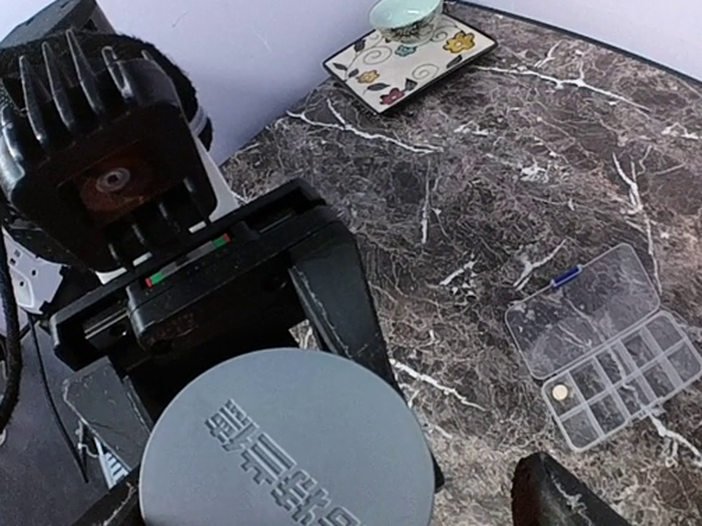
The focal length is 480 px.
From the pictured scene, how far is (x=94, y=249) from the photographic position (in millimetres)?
97

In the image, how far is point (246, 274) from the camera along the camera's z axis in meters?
0.137

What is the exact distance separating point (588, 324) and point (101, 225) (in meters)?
0.388

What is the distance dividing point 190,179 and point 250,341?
76 millimetres

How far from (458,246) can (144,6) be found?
0.531 meters

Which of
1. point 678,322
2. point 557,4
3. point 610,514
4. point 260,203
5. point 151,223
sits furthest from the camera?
point 557,4

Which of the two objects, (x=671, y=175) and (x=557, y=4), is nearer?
(x=671, y=175)

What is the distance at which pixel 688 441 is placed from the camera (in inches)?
11.37

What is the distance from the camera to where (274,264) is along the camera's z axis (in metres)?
0.140

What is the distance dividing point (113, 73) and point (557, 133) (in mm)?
521

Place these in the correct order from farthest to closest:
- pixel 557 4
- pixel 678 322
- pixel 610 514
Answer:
pixel 557 4, pixel 678 322, pixel 610 514

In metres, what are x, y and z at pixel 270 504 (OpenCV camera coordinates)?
(-0.013, 0.040, 0.072)

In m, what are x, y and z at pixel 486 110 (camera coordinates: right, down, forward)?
(0.169, -0.188, 0.559)

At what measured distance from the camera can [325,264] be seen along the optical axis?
0.138 metres

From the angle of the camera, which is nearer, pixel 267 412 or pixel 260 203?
pixel 267 412

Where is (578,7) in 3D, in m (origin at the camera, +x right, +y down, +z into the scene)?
(0.324, -0.356, 0.556)

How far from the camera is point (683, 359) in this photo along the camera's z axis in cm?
32.3

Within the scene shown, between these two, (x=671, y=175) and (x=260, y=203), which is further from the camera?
(x=671, y=175)

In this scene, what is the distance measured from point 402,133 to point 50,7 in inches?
19.31

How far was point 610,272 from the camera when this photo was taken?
15.36 inches

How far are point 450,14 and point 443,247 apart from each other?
1.554ft

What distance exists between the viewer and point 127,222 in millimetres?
97

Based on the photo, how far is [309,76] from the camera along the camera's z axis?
2.548ft
